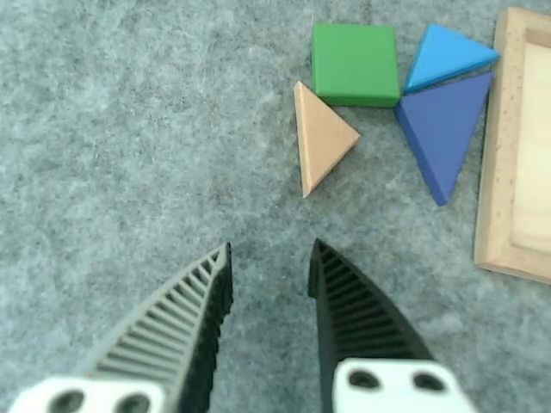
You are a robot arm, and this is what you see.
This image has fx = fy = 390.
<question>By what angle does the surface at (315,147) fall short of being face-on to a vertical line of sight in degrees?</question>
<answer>1</answer>
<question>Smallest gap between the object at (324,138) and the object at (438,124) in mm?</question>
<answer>21</answer>
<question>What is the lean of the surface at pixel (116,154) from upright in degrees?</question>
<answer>90</answer>
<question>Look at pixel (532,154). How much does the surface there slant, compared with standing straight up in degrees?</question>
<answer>89</answer>
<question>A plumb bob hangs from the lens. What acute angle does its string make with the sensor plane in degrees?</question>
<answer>75</answer>
